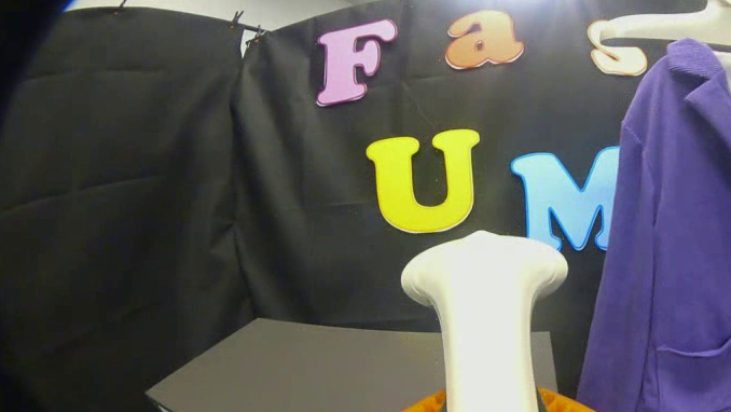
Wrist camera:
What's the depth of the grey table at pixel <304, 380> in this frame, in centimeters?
It's about 38.6 centimeters away.
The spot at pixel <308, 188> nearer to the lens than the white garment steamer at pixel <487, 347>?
No
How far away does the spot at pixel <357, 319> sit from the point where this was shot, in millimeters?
Looks like 966 millimeters.
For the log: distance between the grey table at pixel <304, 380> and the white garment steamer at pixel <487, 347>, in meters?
They're about 0.355 meters apart.
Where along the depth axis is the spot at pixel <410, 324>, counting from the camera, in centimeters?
The spot at pixel <410, 324> sits about 92.4 centimeters away.
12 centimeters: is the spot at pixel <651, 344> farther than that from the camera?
Yes
